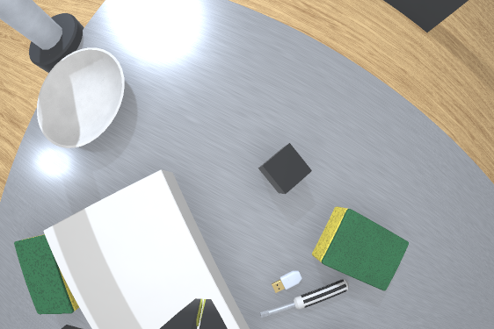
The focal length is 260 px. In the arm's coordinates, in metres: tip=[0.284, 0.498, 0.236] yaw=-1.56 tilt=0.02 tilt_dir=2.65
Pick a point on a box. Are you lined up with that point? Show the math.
Box: pixel (141, 261)
Going straight down, the gripper lands at: (214, 247)
Gap right in the image ≈ -0.067 m
Gap up in the image ≈ -0.004 m
Image right, in the arm's axes = (cos(yaw), sin(yaw)) = (cos(-1.56), sin(-1.56)) = (0.011, -1.000)
Image up, in the arm's axes = (-sin(yaw), cos(yaw)) = (1.000, 0.011)
Move = gap right × image right + gap up × image up = -0.067 × (0.011, -1.000) + (-0.004) × (1.000, 0.011) = (-0.005, 0.067) m
New position = tip + move = (0.284, 0.498) + (-0.005, 0.067) = (0.279, 0.565) m
Length of the move = √((-0.005)² + 0.067²) = 0.067 m
Lined up (within 0.02 m)? 0.067 ≥ 0.02, so no
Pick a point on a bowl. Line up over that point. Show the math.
Bowl: pixel (80, 97)
Going straight down, the gripper lands at: (214, 247)
Gap right in the image ≈ -0.178 m
Gap up in the image ≈ 0.177 m
Image right, in the arm's axes = (cos(yaw), sin(yaw)) = (cos(-1.56), sin(-1.56)) = (0.011, -1.000)
Image up, in the arm's axes = (-sin(yaw), cos(yaw)) = (1.000, 0.011)
Move = gap right × image right + gap up × image up = -0.178 × (0.011, -1.000) + 0.177 × (1.000, 0.011) = (0.175, 0.180) m
New position = tip + move = (0.284, 0.498) + (0.175, 0.180) = (0.459, 0.678) m
Length of the move = √(0.175² + 0.180²) = 0.251 m
Lined up already (within 0.02 m)? 0.251 ≥ 0.02, so no
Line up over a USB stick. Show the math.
USB stick: pixel (286, 281)
Going straight down, the gripper lands at: (214, 247)
Gap right in the image ≈ 0.084 m
Gap up in the image ≈ -0.037 m
Image right, in the arm's axes = (cos(yaw), sin(yaw)) = (cos(-1.56), sin(-1.56)) = (0.011, -1.000)
Image up, in the arm's axes = (-sin(yaw), cos(yaw)) = (1.000, 0.011)
Move = gap right × image right + gap up × image up = 0.084 × (0.011, -1.000) + (-0.037) × (1.000, 0.011) = (-0.036, -0.084) m
New position = tip + move = (0.284, 0.498) + (-0.036, -0.084) = (0.248, 0.414) m
Length of the move = √((-0.036)² + (-0.084)²) = 0.091 m
Lined up already (within 0.02 m)? 0.091 ≥ 0.02, so no
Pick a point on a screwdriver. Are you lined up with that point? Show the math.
Screwdriver: pixel (311, 297)
Going straight down, the gripper lands at: (214, 247)
Gap right in the image ≈ 0.114 m
Gap up in the image ≈ -0.057 m
Image right, in the arm's axes = (cos(yaw), sin(yaw)) = (cos(-1.56), sin(-1.56)) = (0.011, -1.000)
Image up, in the arm's axes = (-sin(yaw), cos(yaw)) = (1.000, 0.011)
Move = gap right × image right + gap up × image up = 0.114 × (0.011, -1.000) + (-0.057) × (1.000, 0.011) = (-0.056, -0.115) m
New position = tip + move = (0.284, 0.498) + (-0.056, -0.115) = (0.228, 0.383) m
Length of the move = √((-0.056)² + (-0.115)²) = 0.128 m
Lined up (within 0.02 m)? 0.128 ≥ 0.02, so no
